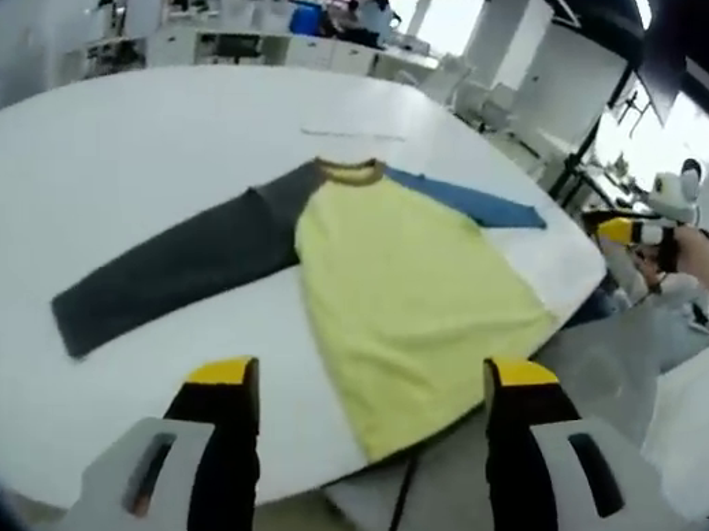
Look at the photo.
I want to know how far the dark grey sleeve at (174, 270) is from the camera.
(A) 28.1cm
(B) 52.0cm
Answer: (A) 28.1cm
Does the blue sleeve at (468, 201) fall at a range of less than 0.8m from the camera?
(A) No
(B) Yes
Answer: (B) Yes
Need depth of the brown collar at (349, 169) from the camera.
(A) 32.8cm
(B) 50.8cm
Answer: (B) 50.8cm
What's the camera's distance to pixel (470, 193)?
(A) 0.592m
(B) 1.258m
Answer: (A) 0.592m
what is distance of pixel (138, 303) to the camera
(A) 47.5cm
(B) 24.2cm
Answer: (B) 24.2cm
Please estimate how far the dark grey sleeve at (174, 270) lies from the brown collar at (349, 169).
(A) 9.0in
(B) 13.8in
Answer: (B) 13.8in
